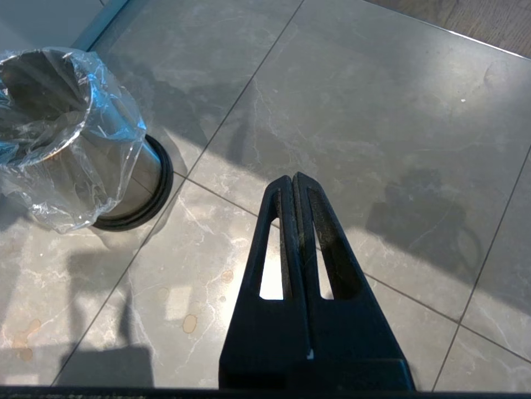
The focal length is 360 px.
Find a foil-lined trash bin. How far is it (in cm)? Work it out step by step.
Location: (45, 123)
Edge pixels: (0, 189), (121, 87)
Apparent size = √((121 - 0)² + (189 - 87)²) = 158 px
Actual size ≈ 22.6 cm
Depth = focal length × actual size / apparent size = 360 × 22.6 / 158 = 51.5 cm
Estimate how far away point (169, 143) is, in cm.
77.2
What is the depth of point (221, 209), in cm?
71.9
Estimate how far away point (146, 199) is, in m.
0.701
